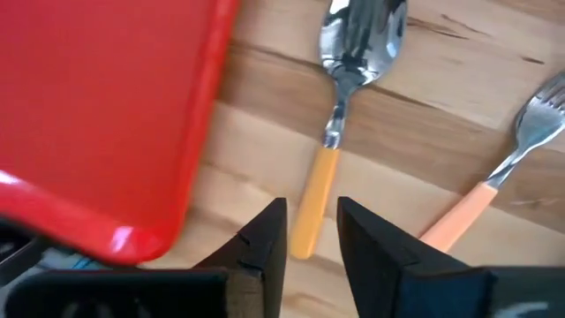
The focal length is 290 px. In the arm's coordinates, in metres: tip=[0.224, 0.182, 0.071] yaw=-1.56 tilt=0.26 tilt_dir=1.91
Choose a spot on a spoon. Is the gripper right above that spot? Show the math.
Spoon: pixel (328, 168)
Where the gripper would land: (335, 133)
Offset right in the image: about -0.002 m
Offset up in the image: about -0.025 m
Image right, in the arm's axes = (cos(yaw), sin(yaw)) = (cos(-1.56), sin(-1.56)) = (0.011, -1.000)
Image up, in the arm's axes = (-sin(yaw), cos(yaw)) = (1.000, 0.011)
Move = offset right * image right + offset up * image up = -0.002 * (0.011, -1.000) + (-0.025) * (1.000, 0.011) = (-0.025, 0.002) m
Goal = tip + move = (0.224, 0.182) + (-0.025, 0.002) = (0.199, 0.184) m
Length of the move = sqrt((-0.025)^2 + 0.002^2) = 0.025 m
Lined up (within 0.02 m)? 0.025 >= 0.02, so no
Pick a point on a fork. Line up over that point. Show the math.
Fork: pixel (480, 194)
Where the gripper would land: (335, 133)
Offset right in the image: about 0.096 m
Offset up in the image: about -0.035 m
Image right, in the arm's axes = (cos(yaw), sin(yaw)) = (cos(-1.56), sin(-1.56)) = (0.011, -1.000)
Image up, in the arm's axes = (-sin(yaw), cos(yaw)) = (1.000, 0.011)
Move = offset right * image right + offset up * image up = 0.096 * (0.011, -1.000) + (-0.035) * (1.000, 0.011) = (-0.034, -0.096) m
Goal = tip + move = (0.224, 0.182) + (-0.034, -0.096) = (0.190, 0.086) m
Length of the move = sqrt((-0.034)^2 + (-0.096)^2) = 0.102 m
Lined up to begin with (within 0.02 m)? 0.102 >= 0.02, so no
